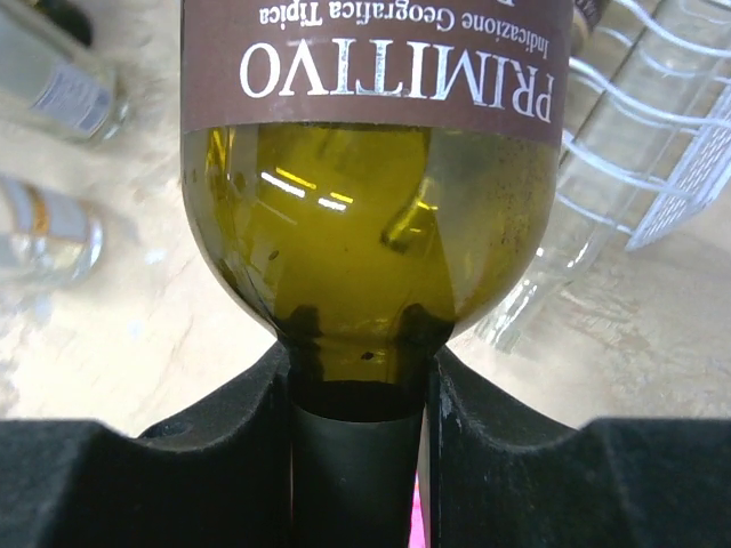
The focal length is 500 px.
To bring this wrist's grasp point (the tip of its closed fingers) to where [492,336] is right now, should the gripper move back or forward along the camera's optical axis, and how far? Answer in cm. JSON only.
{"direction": "forward", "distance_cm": 23.5}

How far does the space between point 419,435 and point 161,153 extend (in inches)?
17.29

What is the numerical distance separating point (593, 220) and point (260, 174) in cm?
35.4

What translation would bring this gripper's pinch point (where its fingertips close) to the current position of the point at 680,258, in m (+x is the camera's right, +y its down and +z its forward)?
(0.232, -0.029, 0.211)

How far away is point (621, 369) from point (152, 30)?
52.0 centimetres

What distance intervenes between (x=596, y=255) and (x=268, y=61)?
35.5 centimetres

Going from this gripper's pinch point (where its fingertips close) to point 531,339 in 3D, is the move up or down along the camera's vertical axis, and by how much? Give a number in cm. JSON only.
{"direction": "down", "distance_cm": 3.3}

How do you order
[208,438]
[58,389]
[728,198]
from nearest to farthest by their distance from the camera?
[208,438]
[728,198]
[58,389]

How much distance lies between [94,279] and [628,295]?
0.470m

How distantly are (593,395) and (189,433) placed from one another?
1.180 feet

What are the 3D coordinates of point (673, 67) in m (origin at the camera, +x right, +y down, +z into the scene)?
(0.230, -0.154, 0.369)

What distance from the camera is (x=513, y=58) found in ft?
0.247

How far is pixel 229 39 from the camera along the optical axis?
0.249ft

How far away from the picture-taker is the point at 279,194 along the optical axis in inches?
3.07

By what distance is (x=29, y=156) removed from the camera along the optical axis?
50.9 centimetres

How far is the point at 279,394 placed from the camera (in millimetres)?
100

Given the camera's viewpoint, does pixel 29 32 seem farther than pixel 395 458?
Yes

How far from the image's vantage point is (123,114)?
48.4 centimetres

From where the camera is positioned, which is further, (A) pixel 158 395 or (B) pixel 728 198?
(A) pixel 158 395

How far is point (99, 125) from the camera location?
460mm

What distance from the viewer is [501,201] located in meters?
0.082

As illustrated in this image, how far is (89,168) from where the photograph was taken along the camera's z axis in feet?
1.605

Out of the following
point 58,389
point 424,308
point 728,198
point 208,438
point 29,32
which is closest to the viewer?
point 208,438

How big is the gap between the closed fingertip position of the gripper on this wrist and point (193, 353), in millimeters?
336

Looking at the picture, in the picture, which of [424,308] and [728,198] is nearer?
[424,308]

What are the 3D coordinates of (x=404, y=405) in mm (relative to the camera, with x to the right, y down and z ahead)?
(8, 28, 106)

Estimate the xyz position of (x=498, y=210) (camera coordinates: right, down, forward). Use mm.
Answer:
(22, -10, 82)
